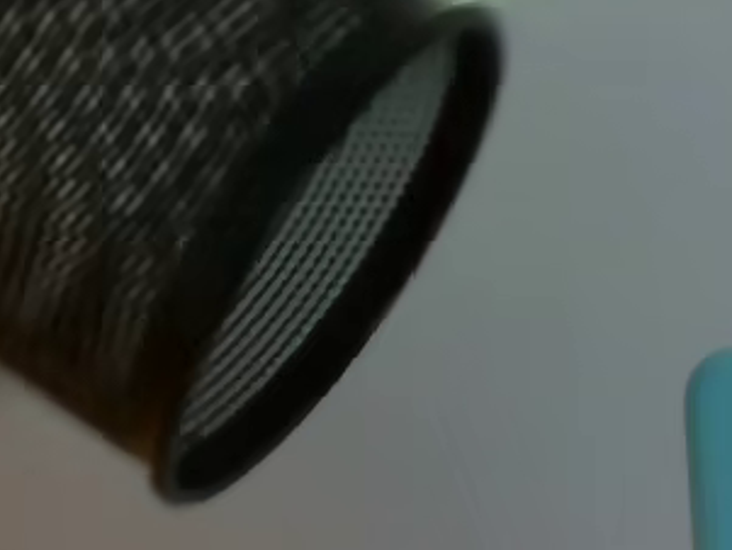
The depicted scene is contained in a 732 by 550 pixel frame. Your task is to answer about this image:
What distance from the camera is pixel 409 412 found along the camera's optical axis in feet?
1.330

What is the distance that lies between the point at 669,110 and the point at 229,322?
29.3cm

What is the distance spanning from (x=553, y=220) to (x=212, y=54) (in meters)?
0.261

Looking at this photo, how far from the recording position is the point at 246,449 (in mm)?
234

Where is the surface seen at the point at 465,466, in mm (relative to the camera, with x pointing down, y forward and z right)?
(52, 400, 27)

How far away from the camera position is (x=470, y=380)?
0.410 meters

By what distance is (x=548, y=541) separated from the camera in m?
0.394

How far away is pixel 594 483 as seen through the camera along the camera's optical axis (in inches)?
15.76

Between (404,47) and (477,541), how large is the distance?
232mm

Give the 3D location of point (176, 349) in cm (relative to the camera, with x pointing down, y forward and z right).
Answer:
(0.9, 18.3, -2.3)

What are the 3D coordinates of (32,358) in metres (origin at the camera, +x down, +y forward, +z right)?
(0.011, 0.195, -0.043)

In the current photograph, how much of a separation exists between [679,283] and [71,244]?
27.1 centimetres

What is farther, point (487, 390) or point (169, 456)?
point (487, 390)

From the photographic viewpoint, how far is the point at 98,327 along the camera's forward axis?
18.7 centimetres

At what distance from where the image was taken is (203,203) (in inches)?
7.09

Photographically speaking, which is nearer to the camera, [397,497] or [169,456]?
[169,456]

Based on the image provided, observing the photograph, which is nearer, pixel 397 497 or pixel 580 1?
pixel 397 497

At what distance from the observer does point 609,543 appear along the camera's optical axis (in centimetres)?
39.4

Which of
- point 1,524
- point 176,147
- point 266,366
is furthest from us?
point 1,524

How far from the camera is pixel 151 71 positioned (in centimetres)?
18.3

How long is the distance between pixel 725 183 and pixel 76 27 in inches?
11.54

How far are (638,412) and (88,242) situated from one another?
253mm

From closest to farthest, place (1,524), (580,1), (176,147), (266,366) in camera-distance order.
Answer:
(176,147) < (266,366) < (1,524) < (580,1)
